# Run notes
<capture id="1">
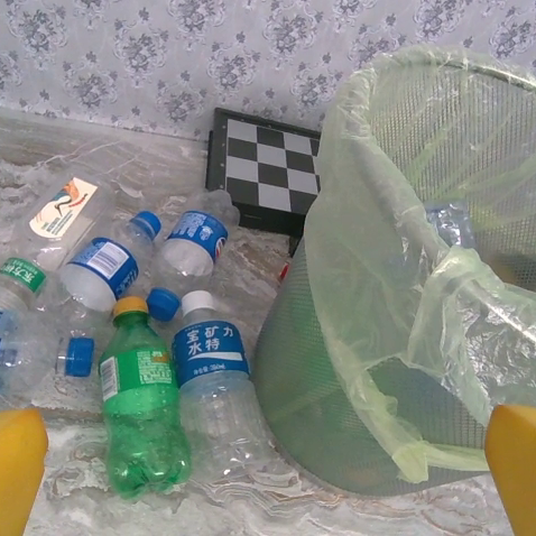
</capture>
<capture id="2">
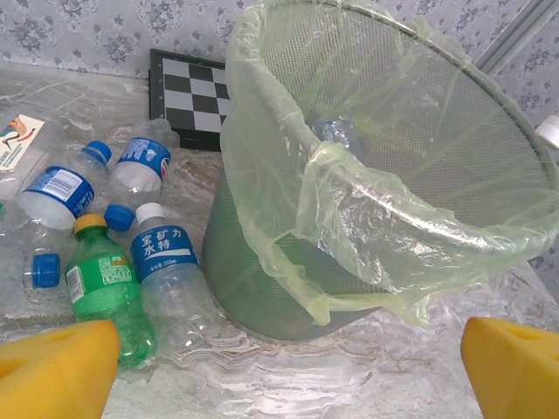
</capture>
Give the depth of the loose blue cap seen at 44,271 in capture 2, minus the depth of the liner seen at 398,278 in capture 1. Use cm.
14.3 centimetres
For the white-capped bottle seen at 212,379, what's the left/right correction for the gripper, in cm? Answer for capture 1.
Left by 4.0 centimetres
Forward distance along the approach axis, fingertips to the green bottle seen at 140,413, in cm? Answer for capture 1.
17.8 centimetres
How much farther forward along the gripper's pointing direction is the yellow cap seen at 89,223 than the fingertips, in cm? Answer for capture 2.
24.0 centimetres
